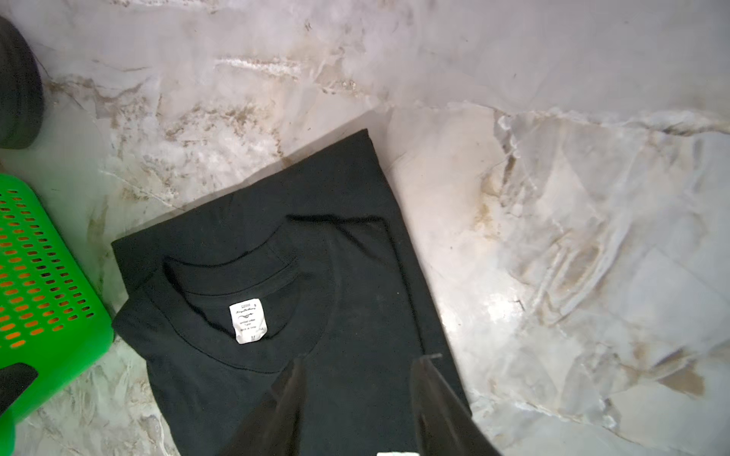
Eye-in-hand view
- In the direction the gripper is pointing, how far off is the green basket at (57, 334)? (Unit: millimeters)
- About 98 mm.
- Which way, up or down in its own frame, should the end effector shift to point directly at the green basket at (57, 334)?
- Move the gripper down.
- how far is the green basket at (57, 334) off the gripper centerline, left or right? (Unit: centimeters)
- That's 27.2 cm to the left.
